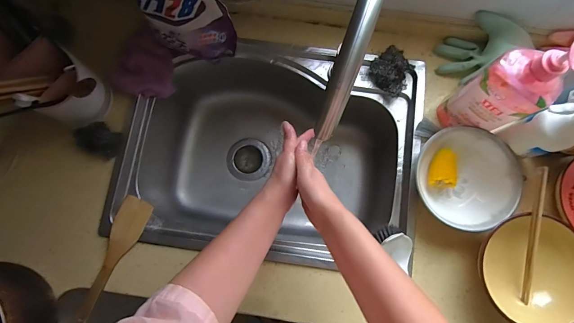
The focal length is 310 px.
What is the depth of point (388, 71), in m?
0.601
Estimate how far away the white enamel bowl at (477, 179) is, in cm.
56.4
